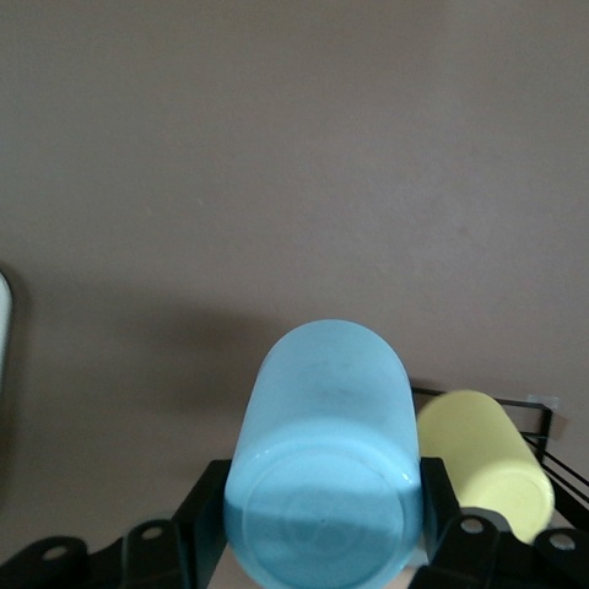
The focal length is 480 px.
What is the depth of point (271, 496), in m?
0.126
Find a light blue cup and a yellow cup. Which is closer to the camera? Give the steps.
Light blue cup: pixel (324, 485), depth ≈ 12.5 cm
Yellow cup: pixel (496, 475), depth ≈ 26.2 cm
Comparison: 12.5 < 26.2
Closer to the camera: light blue cup
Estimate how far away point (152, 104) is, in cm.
36.6
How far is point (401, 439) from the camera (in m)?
0.135
